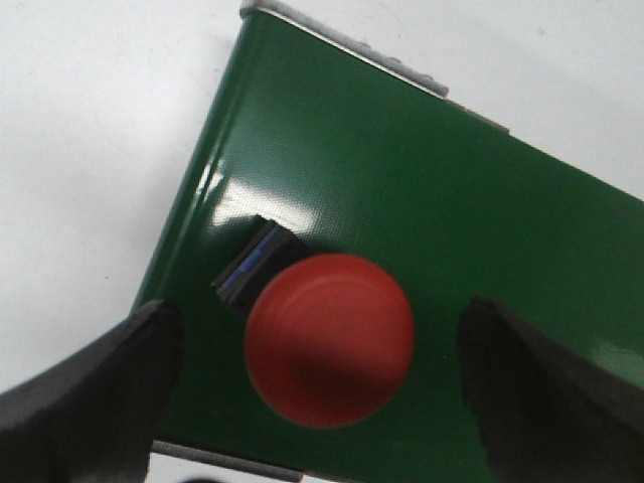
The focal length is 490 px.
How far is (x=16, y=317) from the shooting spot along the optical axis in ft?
0.717

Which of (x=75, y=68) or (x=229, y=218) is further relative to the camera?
(x=75, y=68)

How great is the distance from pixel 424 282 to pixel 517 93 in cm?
14.3

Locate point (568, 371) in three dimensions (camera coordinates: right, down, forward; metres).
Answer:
(0.040, 0.025, 0.081)

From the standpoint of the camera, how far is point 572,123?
0.941 feet

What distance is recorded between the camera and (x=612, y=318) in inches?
8.59

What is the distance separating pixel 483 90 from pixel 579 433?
0.227 m

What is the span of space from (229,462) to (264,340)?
75mm

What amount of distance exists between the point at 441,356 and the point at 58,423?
0.156m

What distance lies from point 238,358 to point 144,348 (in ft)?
0.270

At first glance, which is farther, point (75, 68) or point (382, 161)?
point (75, 68)

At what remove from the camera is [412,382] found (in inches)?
7.64

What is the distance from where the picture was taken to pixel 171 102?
8.99 inches

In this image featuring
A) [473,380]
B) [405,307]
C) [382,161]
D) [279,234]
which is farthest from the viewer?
[382,161]

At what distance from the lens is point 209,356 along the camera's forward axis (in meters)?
0.173

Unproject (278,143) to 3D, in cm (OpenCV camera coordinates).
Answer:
(-1.6, -2.7, 17.5)

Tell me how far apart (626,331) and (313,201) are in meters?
0.155

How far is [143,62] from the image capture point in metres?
0.223

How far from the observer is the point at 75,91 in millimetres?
218

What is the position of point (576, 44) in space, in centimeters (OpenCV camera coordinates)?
(14.5, -10.0, 28.6)

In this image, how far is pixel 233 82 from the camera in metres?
0.172

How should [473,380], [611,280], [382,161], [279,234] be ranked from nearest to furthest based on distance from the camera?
1. [473,380]
2. [279,234]
3. [382,161]
4. [611,280]

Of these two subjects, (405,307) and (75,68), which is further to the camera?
(75,68)
